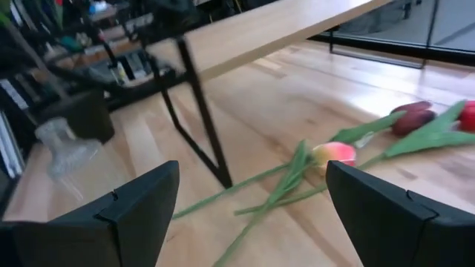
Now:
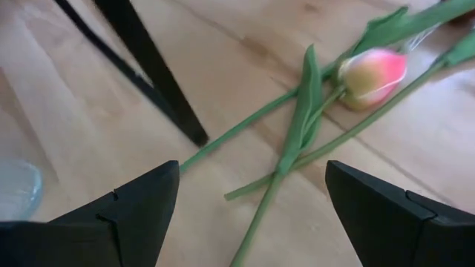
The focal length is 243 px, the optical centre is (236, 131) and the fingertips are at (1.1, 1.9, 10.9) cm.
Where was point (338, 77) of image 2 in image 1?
[311, 155]
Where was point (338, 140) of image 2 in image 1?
[310, 192]
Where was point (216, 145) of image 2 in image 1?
[235, 188]
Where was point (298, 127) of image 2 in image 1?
[285, 181]
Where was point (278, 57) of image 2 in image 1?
[285, 147]
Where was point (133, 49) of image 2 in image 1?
[208, 131]
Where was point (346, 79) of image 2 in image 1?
[316, 156]
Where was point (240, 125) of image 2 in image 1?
[252, 179]
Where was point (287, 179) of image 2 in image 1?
[274, 210]
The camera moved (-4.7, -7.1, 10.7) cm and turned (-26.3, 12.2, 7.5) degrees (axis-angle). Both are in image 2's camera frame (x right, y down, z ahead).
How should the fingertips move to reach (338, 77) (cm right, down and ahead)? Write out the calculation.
Match in image 1: (311, 155)
Lens distortion: small
Corrected for the turn = (311, 155) rotated by (26.3, -12.2, -7.5) degrees = (255, 34)
Parallax in x = 255 − 338 = -83 px
Pixels from centre = 255 − 236 = 19 px
Depth = (focal length × move right − pixels from centre × move ahead) ÷ parallax = (243 × (-4.7) − 19 × 10.7) ÷ (-83) = (-1142.1 − 203.3) ÷ (-83) = -1345.4 ÷ (-83) = 16.2 cm
Right of the camera = (x − centre x) × depth ÷ focal length = (338 − 236) × 16.2 ÷ 243 = 6.8 cm
Down from the camera = (y − centre y) × depth ÷ focal length = (77 − 131) × 16.2 ÷ 243 = -3.6 cm
Offset = (right, down, depth) − fingertips = (6.8, -3.6, 16.2) − (1.1, 1.9, 10.9) = (5.7, -5.5, 5.3) cm
Between the fingers? no
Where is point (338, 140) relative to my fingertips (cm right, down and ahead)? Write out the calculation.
Match in image 1: (310, 192)
Lens distortion: small
Corrected for the turn = (310, 192) rotated by (26.3, -12.2, -7.5) degrees = (255, 72)
Parallax in x = 255 − 338 = -83 px
Pixels from centre = 255 − 236 = 19 px
Depth = (focal length × move right − pixels from centre × move ahead) ÷ parallax = (243 × (-4.7) − 19 × 10.7) ÷ (-83) = (-1142.1 − 203.3) ÷ (-83) = -1345.4 ÷ (-83) = 16.2 cm
Right of the camera = (x − centre x) × depth ÷ focal length = (338 − 236) × 16.2 ÷ 243 = 6.8 cm
Down from the camera = (y − centre y) × depth ÷ focal length = (140 − 131) × 16.2 ÷ 243 = 0.6 cm
Offset = (right, down, depth) − fingertips = (6.8, 0.6, 16.2) − (1.1, 1.9, 10.9) = (5.7, -1.3, 5.3) cm
Between the fingers? no
